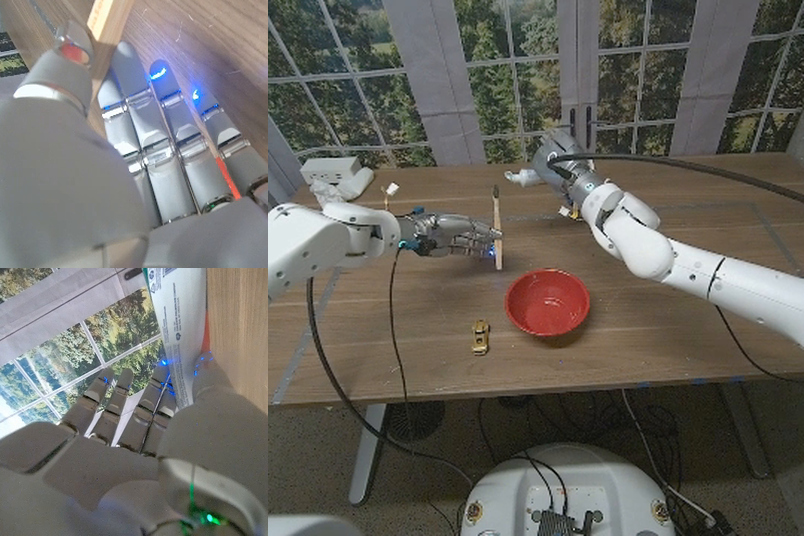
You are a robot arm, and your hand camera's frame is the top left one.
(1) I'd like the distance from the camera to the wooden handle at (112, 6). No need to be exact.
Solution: 13 centimeters.
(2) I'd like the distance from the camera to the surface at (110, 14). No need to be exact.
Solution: 13 centimeters.
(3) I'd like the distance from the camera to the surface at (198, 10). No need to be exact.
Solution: 21 centimeters.
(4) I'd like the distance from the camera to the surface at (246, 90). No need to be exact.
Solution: 19 centimeters.
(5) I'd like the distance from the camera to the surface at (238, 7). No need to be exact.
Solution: 18 centimeters.
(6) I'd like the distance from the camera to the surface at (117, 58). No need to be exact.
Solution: 14 centimeters.
